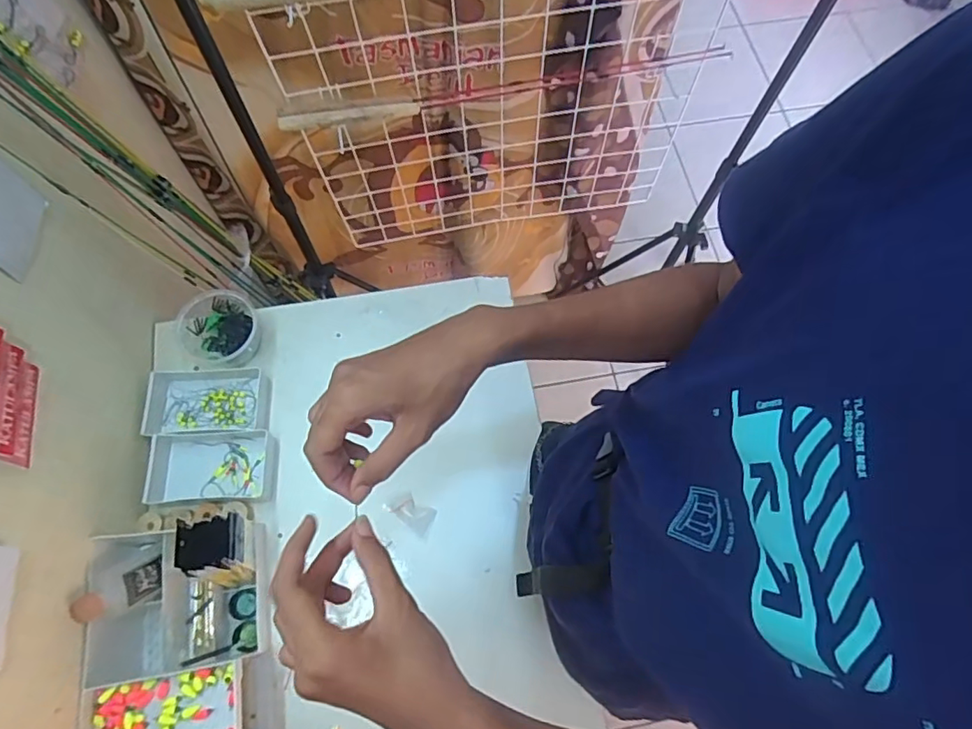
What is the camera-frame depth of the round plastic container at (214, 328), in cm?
74.8
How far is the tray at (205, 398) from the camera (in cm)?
72.2
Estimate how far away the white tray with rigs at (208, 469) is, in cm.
69.3
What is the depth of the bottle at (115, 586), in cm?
58.0
